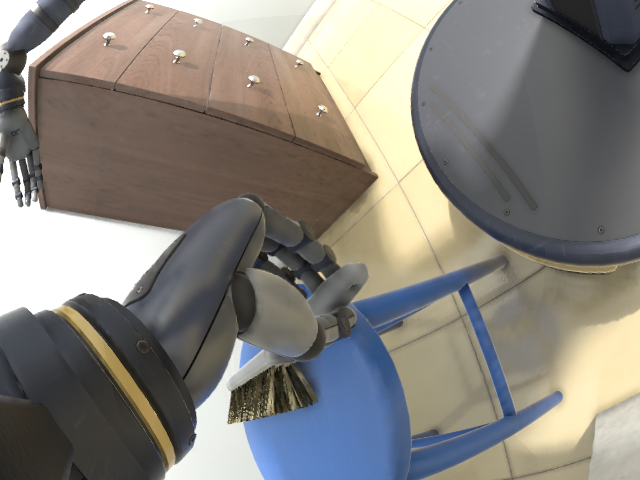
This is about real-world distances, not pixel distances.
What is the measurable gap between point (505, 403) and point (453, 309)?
0.302 metres

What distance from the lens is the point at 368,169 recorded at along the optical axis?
0.862 meters

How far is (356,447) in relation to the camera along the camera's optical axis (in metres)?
0.184

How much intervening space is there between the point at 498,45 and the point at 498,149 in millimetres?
176

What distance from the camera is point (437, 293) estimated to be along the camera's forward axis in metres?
0.348

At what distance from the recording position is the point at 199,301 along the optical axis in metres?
0.079

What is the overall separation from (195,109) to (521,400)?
894mm

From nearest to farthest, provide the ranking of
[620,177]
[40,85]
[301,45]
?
[620,177] < [40,85] < [301,45]

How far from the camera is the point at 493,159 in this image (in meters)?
0.310

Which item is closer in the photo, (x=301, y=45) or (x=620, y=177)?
(x=620, y=177)

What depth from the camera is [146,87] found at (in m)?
0.448

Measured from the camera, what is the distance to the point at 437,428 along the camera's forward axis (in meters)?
0.540

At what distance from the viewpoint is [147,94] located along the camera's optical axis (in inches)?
17.87

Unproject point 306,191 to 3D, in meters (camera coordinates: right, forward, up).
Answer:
(-0.039, 0.823, 0.140)

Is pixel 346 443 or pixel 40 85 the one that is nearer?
pixel 346 443

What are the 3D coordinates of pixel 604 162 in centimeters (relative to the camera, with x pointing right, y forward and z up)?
(30.3, 19.0, 8.3)

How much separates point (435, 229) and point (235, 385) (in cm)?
56.0

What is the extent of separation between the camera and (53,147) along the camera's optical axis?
44.5 cm

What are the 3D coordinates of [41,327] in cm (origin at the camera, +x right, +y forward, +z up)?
(-5.9, 3.8, -1.9)

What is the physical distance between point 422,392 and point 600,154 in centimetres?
61.9

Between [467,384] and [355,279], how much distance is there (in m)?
0.543

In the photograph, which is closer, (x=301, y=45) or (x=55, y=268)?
(x=55, y=268)

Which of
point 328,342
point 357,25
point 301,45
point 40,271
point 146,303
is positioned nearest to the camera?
point 146,303
